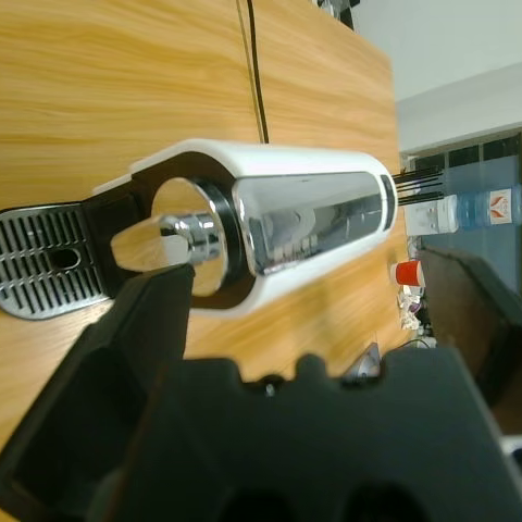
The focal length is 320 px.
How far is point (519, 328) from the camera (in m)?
0.076
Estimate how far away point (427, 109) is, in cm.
218.0
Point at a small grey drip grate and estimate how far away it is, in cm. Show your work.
Pixel: (35, 260)
Endpoints: (21, 208), (52, 317)
Apparent size = √((52 − 21)² + (317 − 208)²) = 113 px
Actual size ≈ 8.3 cm
Depth = focal length × actual size ÷ apparent size = 320 × 8.3 ÷ 113 = 23.5 cm
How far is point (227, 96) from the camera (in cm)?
42.3
